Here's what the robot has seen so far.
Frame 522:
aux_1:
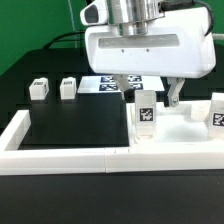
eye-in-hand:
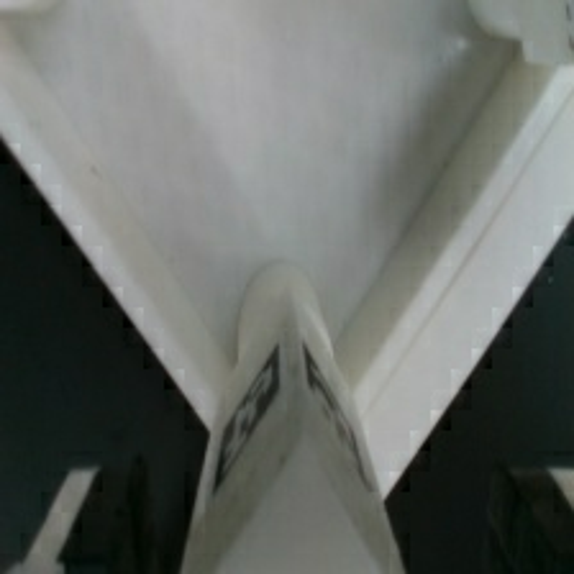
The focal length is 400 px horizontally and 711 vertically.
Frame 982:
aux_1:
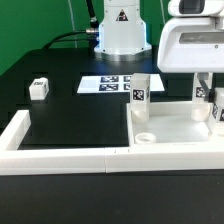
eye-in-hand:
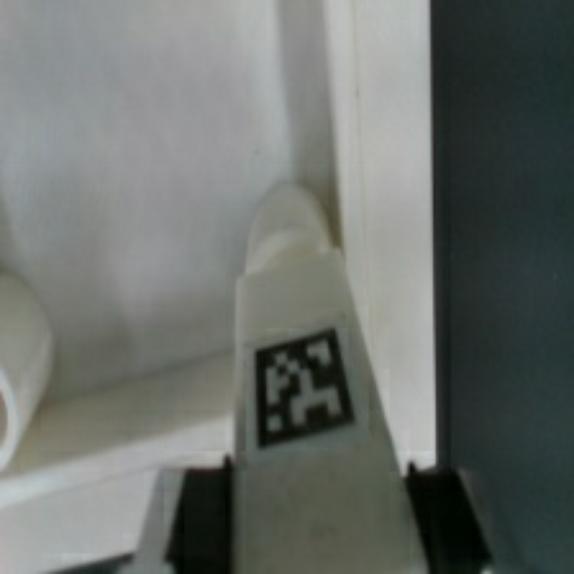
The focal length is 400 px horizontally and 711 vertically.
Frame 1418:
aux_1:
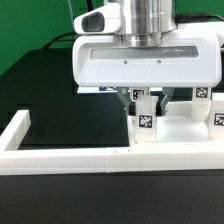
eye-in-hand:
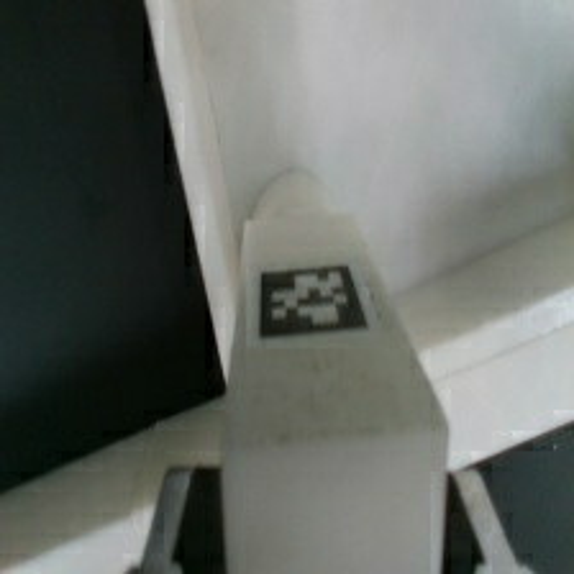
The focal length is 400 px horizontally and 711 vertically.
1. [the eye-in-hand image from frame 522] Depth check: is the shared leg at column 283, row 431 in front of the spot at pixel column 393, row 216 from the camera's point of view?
yep
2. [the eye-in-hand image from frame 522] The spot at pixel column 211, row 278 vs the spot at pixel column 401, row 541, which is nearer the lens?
the spot at pixel column 211, row 278
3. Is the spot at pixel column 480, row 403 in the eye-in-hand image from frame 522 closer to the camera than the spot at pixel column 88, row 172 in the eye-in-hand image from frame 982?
nope
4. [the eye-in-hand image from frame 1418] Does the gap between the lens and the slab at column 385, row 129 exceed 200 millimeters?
nope
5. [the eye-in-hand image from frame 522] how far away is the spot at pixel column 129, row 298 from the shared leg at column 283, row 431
74 millimeters
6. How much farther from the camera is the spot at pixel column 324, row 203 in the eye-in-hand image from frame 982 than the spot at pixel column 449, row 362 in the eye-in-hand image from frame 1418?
27 millimeters
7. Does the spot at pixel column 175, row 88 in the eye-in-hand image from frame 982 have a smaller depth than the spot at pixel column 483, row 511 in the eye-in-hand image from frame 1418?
nope
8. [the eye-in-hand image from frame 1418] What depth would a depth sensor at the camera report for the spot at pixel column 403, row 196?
142 millimeters
